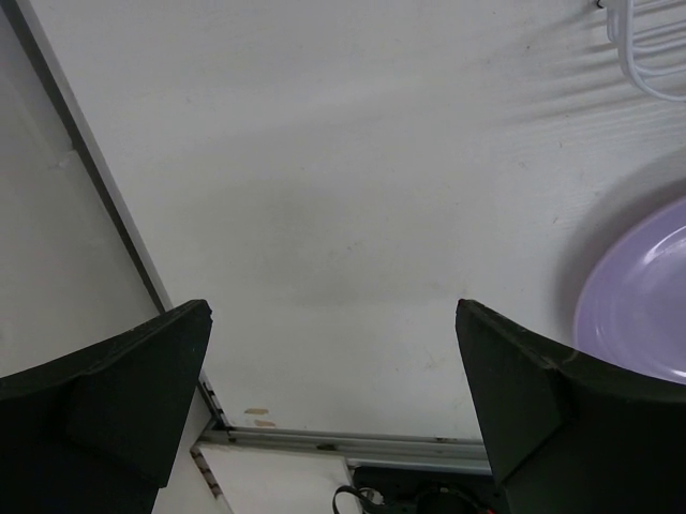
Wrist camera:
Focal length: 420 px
### Which side would I find the dish rack @ 644,48 on relative to my fingers, left or right?
right

### tcp to the lavender plate @ 644,311 along the approach axis, how far
74 millimetres

### From the wrist camera, does the lavender plate @ 644,311 show up left or right of the gripper?
right

### What distance along the pointing axis separates the jaws from the dish rack @ 644,48?
151 millimetres

